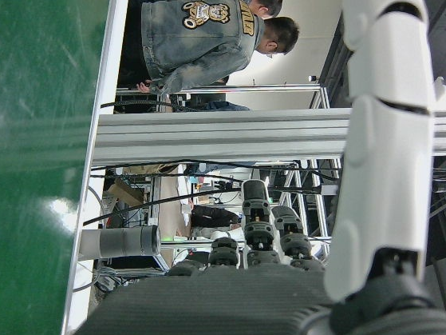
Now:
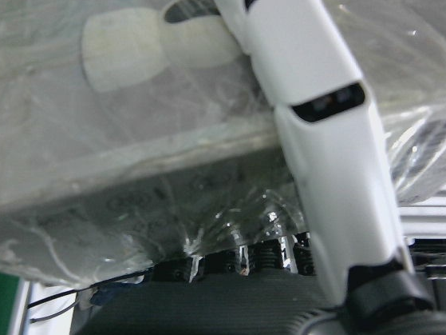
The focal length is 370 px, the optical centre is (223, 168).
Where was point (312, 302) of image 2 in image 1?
on the gripper
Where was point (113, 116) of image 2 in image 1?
out of view
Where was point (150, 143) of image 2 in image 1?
out of view
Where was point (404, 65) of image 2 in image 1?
out of view
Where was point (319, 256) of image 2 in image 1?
on the gripper
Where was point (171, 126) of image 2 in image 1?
out of view
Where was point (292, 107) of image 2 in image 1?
moved
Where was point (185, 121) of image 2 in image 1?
out of view
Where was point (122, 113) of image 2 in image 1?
out of view
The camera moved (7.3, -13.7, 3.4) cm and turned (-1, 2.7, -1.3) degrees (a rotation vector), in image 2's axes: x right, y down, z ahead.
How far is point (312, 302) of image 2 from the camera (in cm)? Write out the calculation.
Same point in image 1: it moves with the camera, so can't triangulate
Depth by eye ≈ 9.1 cm
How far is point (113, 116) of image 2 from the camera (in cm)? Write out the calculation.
Same point in image 1: out of view, so can't triangulate
Depth by eye ≈ 10.4 cm
